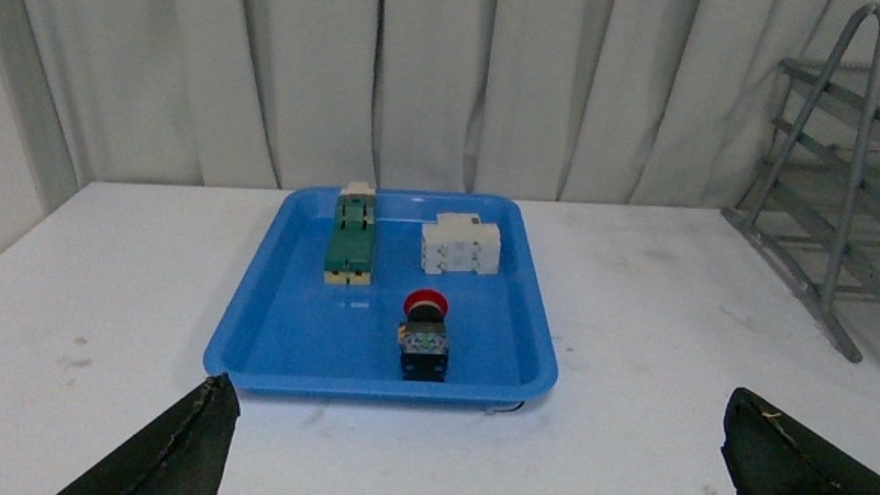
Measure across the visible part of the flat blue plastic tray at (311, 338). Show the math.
Real span ≈ 25.7 cm
Edge pixels: (240, 285), (542, 306)
Span in pixels = √((542 − 240)² + (306 − 285)²) = 303 px
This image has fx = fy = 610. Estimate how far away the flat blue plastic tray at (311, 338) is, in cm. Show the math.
Depth = focal length × real span ÷ span in pixels = 610 × 25.7 ÷ 303 = 51.7 cm
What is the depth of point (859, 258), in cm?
51.9
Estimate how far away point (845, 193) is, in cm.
50.7
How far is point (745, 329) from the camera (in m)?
0.543
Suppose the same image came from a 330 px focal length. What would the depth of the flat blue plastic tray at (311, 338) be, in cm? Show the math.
Depth = focal length × real span ÷ span in pixels = 330 × 25.7 ÷ 303 = 28.0 cm
